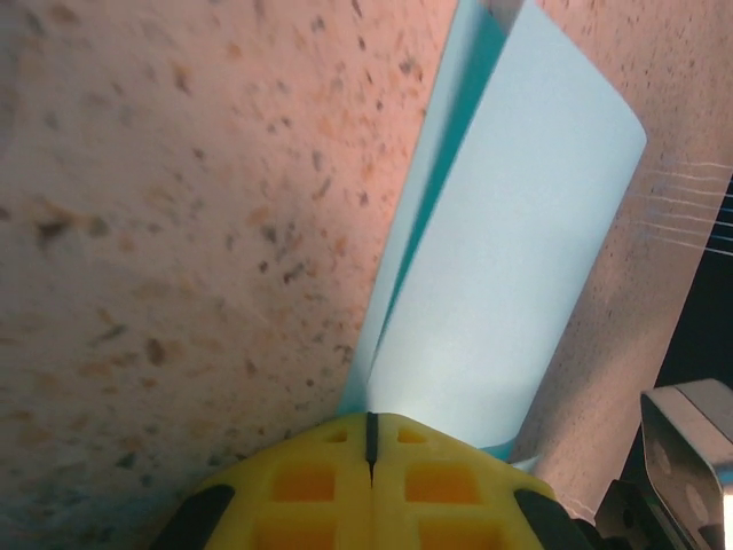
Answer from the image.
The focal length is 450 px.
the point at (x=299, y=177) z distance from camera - 0.064 m
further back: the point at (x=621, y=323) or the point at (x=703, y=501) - the point at (x=621, y=323)
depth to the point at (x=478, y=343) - 0.125 m
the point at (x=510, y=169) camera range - 0.109 m
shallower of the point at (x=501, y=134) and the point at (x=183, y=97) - the point at (x=183, y=97)
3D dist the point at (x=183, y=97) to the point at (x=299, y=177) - 0.019 m
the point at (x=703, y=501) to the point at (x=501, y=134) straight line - 0.121 m
